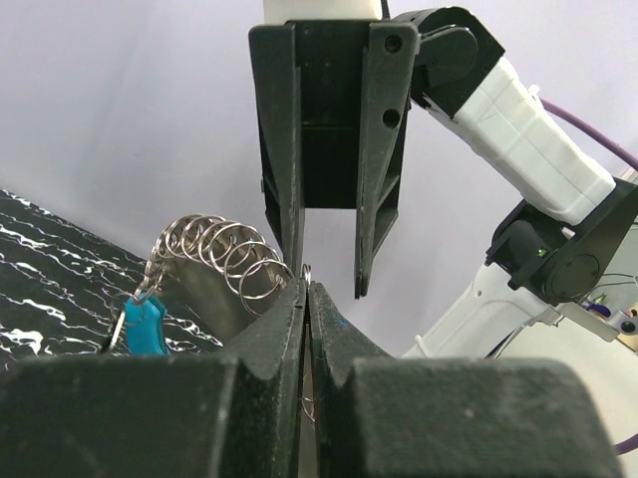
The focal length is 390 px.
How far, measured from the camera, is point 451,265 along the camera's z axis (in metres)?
0.723

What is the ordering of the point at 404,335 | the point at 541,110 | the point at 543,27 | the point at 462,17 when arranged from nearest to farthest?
the point at 462,17, the point at 541,110, the point at 543,27, the point at 404,335

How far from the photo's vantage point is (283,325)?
0.096m

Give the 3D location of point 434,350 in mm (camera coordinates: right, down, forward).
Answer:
(141, 125, 449)

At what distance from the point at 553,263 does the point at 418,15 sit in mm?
260

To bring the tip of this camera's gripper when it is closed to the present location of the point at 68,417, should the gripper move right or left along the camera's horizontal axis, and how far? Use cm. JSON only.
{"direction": "left", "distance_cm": 1.7}

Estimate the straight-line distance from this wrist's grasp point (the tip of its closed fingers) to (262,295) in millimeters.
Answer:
19

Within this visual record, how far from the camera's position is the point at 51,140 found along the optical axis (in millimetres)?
627

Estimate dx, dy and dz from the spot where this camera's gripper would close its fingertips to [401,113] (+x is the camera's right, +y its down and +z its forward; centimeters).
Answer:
(4.3, -7.8, 3.0)

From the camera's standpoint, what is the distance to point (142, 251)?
68.9cm

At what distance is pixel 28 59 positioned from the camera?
23.04 inches

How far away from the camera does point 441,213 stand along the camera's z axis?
683mm

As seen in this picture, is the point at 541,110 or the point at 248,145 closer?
the point at 541,110

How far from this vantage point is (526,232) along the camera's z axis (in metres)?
0.405

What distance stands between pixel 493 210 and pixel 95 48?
693 mm

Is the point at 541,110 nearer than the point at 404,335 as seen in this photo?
Yes

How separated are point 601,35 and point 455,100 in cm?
49.0

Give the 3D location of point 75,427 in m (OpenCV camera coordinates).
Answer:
(-0.018, 0.014, 0.030)

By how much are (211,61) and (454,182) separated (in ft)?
1.426

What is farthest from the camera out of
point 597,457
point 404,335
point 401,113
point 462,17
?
point 404,335

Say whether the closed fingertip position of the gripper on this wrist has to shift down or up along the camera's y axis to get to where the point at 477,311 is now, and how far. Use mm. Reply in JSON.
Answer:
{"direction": "down", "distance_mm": 58}

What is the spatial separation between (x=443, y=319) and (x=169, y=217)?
475 millimetres

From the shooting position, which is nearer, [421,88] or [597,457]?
[597,457]

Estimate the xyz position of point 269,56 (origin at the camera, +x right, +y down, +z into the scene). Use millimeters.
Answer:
(-19, -86, 179)

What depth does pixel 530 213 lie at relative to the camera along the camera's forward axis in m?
0.411

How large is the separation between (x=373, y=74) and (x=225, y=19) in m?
0.481

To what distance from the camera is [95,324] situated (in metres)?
0.498
